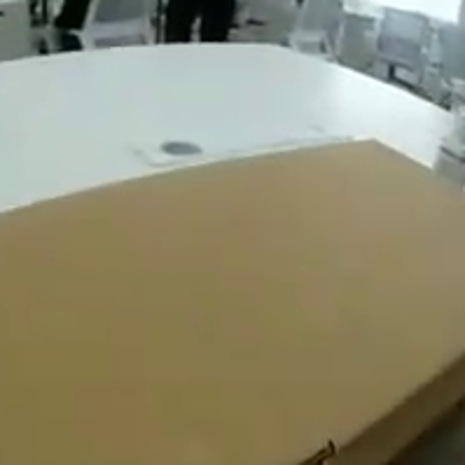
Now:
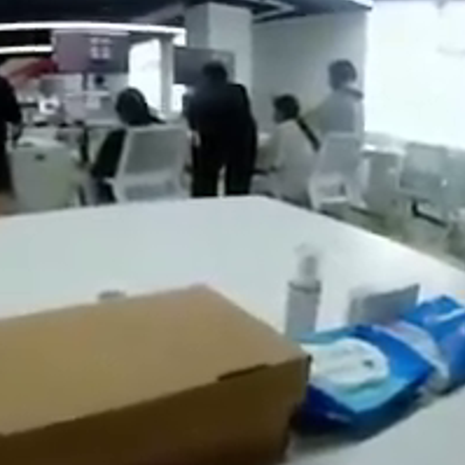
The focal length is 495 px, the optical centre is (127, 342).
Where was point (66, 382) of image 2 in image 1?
[348, 305]
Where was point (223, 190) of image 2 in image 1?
[196, 42]
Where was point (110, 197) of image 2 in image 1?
[77, 50]
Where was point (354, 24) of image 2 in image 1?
out of view
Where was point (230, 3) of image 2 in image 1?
out of view
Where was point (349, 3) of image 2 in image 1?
out of view
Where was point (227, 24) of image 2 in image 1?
out of view
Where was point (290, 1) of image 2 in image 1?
out of view
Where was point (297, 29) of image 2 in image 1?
out of view
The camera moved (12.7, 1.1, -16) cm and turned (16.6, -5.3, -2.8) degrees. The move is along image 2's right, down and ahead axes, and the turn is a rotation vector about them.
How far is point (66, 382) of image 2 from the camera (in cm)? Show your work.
Same point in image 1: (348, 305)
Lens distortion: too large to triangulate
Depth by eye ≈ 30.4 cm
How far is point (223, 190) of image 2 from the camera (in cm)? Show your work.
Same point in image 1: (196, 42)
Lens distortion: too large to triangulate
Depth by eye ≈ 323.8 cm
